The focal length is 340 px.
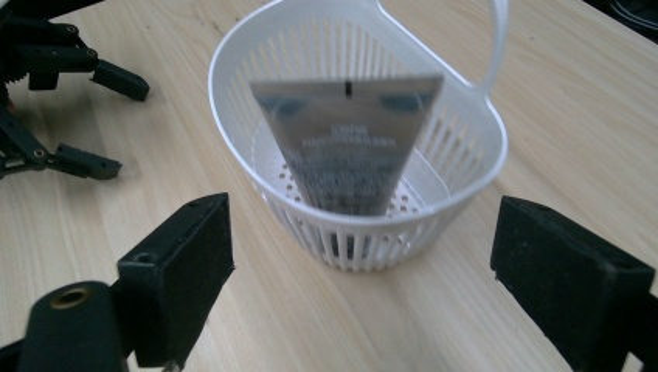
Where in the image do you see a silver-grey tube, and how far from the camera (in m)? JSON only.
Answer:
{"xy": [349, 140], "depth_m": 0.122}

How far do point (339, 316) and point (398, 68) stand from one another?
0.517 ft

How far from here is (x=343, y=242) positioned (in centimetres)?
16.5

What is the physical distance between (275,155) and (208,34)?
0.18 metres

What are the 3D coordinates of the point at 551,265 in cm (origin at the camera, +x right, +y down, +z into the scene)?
(5.1, 1.8, 7.7)

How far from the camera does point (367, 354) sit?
20.2 cm

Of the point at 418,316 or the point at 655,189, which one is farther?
the point at 655,189

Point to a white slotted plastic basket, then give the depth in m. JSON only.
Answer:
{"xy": [365, 225], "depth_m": 0.136}

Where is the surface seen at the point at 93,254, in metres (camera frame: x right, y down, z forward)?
(-0.167, 0.049, 0.239)

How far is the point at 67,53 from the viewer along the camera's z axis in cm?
25.8

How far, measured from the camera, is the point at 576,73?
30.1 cm

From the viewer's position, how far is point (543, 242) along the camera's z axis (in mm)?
79

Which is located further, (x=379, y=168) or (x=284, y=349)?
(x=284, y=349)

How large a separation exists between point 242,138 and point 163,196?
9.4cm

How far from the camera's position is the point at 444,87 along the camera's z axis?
0.580ft

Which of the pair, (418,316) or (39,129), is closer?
(418,316)

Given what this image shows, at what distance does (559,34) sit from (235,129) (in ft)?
1.07

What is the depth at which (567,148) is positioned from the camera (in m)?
0.26

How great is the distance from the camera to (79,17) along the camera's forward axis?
0.37 meters
